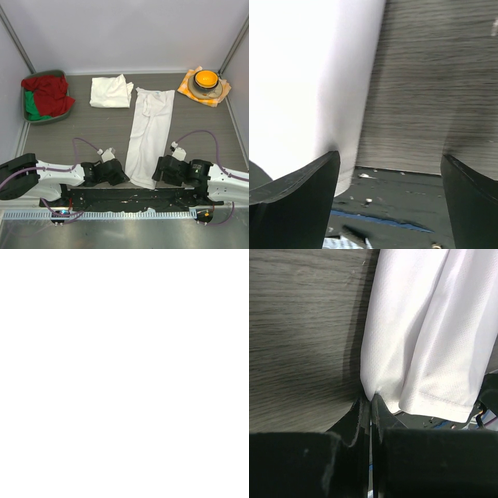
With respect to the gripper tips, the lateral displacement of the shirt @ column 278, row 81 is 7.5 centimetres left.
The distance between the lens and the shirt @ column 278, row 81 is 15.0 centimetres.
